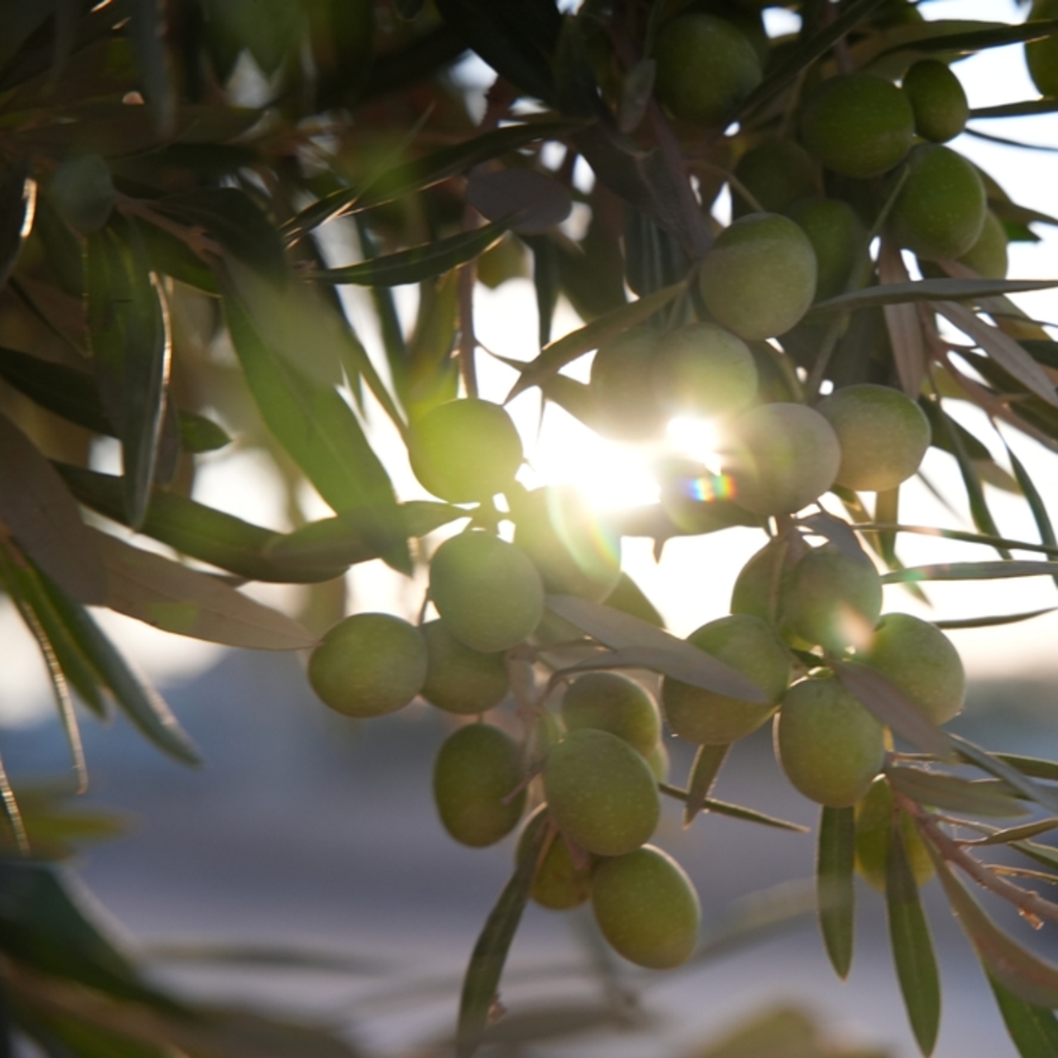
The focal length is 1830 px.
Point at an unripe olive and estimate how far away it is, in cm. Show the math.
Pixel: (601, 793)
Edges: (566, 736), (636, 847)
Span in the image = sqrt((636 - 566)^2 + (847 - 736)^2) = 131 px
Physical span ≈ 2.3 cm
Depth = focal length * physical span / span in the image = 1830 * 2.3 / 131 = 32.1 cm
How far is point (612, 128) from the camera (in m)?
0.32
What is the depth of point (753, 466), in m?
0.29
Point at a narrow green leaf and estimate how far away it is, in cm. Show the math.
Pixel: (129, 350)
Edges: (116, 215), (142, 521)
Span in the image = sqrt((142 - 116)^2 + (521 - 215)^2) = 307 px
Physical span ≈ 5.2 cm
Depth = focal length * physical span / span in the image = 1830 * 5.2 / 307 = 31.0 cm
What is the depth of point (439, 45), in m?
0.38
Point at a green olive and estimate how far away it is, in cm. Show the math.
Pixel: (746, 660)
Edges: (687, 740), (769, 626)
Span in the image = sqrt((769 - 687)^2 + (740 - 626)^2) = 140 px
Physical span ≈ 2.3 cm
Depth = focal length * physical span / span in the image = 1830 * 2.3 / 140 = 30.1 cm
